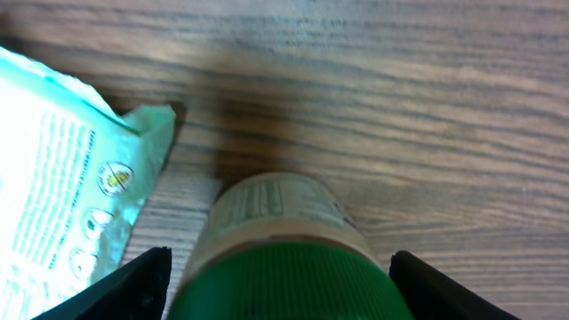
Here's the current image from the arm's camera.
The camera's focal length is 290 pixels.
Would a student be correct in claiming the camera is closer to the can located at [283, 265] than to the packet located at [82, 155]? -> yes
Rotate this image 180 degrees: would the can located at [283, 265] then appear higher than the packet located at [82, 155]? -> yes
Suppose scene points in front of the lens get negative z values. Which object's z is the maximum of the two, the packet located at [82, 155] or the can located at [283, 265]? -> the can
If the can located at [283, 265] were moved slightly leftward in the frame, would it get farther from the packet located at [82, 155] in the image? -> no
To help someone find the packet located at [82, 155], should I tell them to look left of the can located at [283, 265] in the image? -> yes
